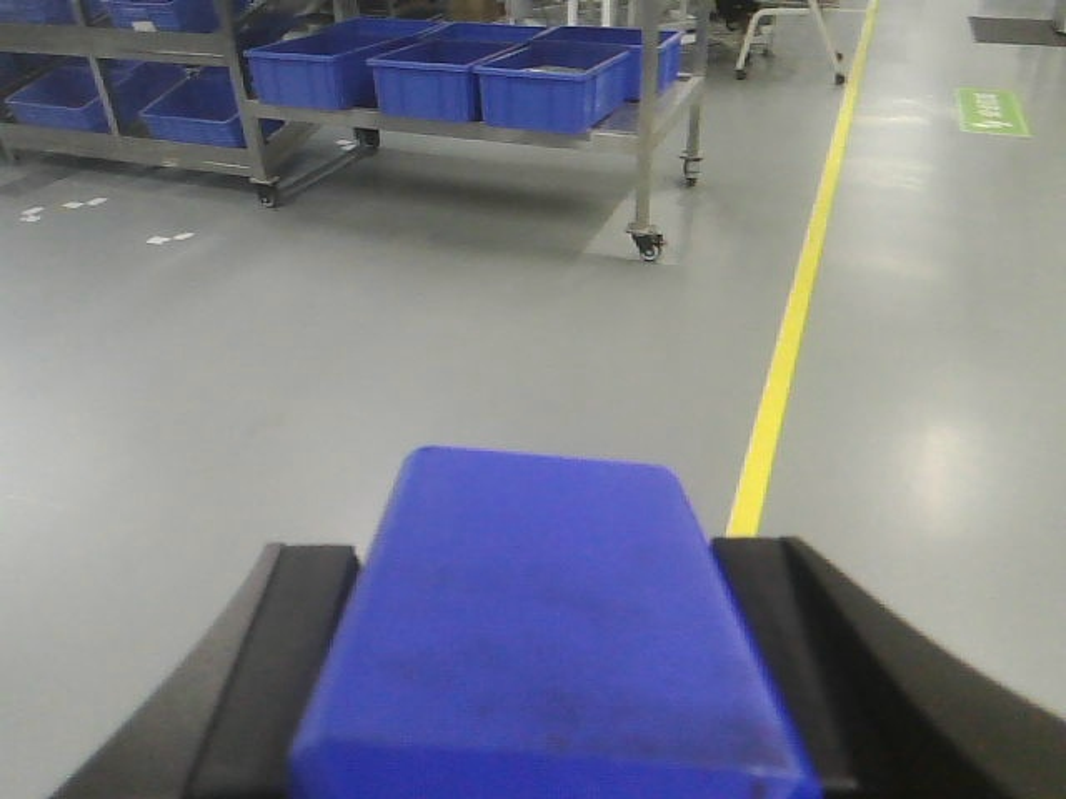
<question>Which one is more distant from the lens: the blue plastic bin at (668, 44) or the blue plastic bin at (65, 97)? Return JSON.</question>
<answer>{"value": "blue plastic bin at (65, 97)"}</answer>
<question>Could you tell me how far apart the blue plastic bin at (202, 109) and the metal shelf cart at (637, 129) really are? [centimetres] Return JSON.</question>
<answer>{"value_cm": 187.5}</answer>
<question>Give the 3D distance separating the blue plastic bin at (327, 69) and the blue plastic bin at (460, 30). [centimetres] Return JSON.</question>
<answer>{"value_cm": 59.8}</answer>
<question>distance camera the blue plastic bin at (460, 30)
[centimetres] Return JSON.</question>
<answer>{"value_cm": 294.8}</answer>
